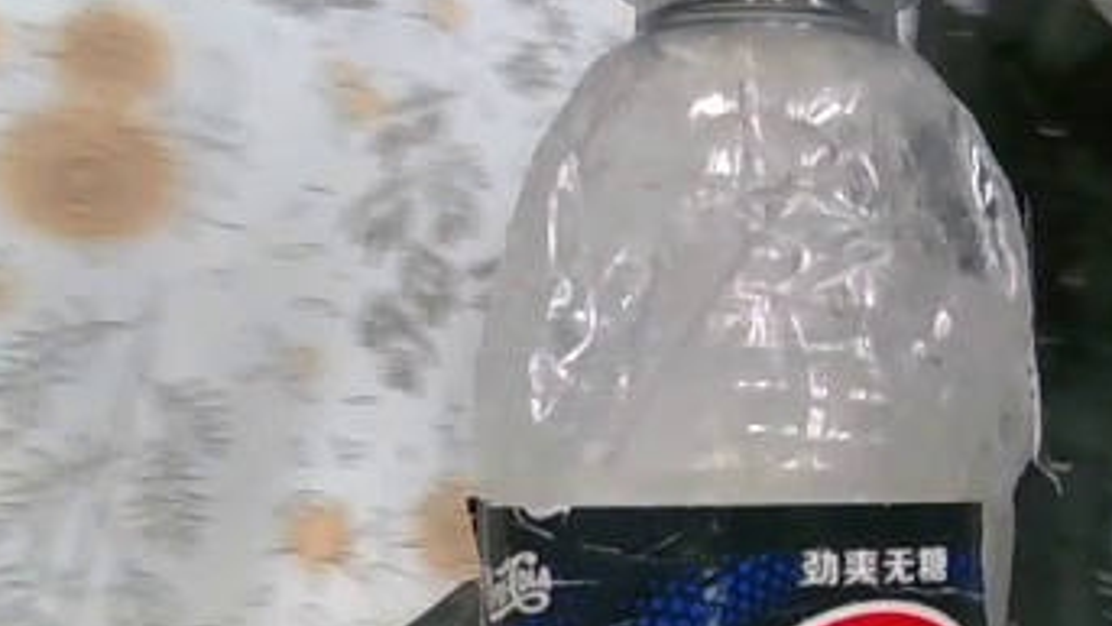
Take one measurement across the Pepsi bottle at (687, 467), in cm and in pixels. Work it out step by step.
Real size ≈ 4.7 cm
Edge pixels: (476, 460), (1017, 480)
Apparent size = √((1017 − 476)² + (480 − 460)²) = 541 px
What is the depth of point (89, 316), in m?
0.32
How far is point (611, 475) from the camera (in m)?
0.10
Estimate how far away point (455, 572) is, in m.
0.33
